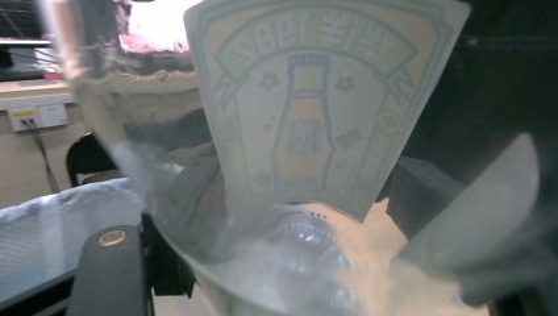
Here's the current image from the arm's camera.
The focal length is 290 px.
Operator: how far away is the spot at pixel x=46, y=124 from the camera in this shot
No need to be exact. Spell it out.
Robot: one hundred seven centimetres
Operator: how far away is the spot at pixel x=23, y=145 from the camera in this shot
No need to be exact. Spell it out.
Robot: one hundred five centimetres
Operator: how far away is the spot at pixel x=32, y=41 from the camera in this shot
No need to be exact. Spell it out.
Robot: one hundred twenty-six centimetres
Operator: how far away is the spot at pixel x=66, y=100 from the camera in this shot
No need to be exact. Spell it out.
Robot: one hundred ten centimetres
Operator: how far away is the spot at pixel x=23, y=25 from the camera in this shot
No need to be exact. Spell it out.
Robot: one hundred twenty-three centimetres
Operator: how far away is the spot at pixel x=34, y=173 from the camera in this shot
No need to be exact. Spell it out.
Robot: one hundred eleven centimetres
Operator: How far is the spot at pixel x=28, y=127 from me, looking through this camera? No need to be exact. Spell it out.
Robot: one hundred three centimetres
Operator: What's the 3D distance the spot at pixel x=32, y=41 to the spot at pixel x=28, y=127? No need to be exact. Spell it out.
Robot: forty-nine centimetres
